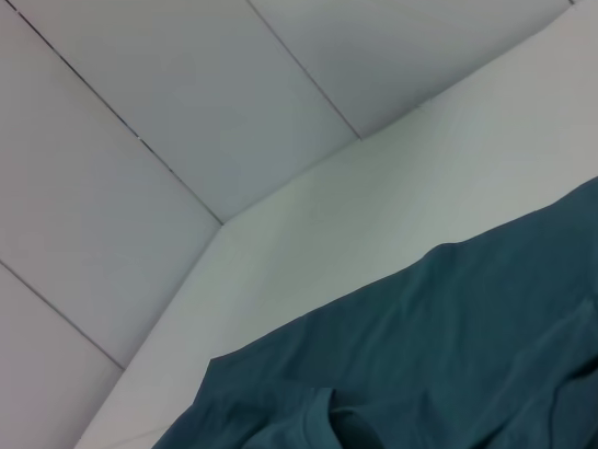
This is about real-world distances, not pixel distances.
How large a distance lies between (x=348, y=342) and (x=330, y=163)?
1.973 ft

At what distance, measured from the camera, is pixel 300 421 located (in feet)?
1.858

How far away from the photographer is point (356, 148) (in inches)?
46.27

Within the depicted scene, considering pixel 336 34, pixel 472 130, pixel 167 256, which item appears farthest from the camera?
pixel 167 256

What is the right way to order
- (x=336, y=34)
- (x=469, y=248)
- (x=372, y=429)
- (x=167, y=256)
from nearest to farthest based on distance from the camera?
(x=372, y=429) < (x=469, y=248) < (x=336, y=34) < (x=167, y=256)

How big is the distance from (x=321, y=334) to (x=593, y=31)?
0.511m

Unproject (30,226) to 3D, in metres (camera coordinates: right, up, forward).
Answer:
(-0.442, -0.003, 1.097)

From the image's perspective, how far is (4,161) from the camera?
1.095 metres

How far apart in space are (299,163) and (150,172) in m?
0.292

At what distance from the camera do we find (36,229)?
1102 millimetres

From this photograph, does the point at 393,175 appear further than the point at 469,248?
Yes

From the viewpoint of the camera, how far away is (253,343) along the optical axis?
2.694ft

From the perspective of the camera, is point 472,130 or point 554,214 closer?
point 554,214

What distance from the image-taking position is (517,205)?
63.8cm

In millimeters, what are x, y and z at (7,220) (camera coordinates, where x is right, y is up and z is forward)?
(-469, 6, 1073)

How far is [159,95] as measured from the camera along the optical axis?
4.052ft

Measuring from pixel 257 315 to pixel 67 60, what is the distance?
0.650 m

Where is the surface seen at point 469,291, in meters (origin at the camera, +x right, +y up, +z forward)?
(0.148, -0.059, 0.579)

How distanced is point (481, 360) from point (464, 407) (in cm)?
4.4

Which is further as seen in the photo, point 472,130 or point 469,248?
point 472,130

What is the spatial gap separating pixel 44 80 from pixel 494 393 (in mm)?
1006

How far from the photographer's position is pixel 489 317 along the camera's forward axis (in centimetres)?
53.2

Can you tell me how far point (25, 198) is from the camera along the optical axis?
3.618 feet
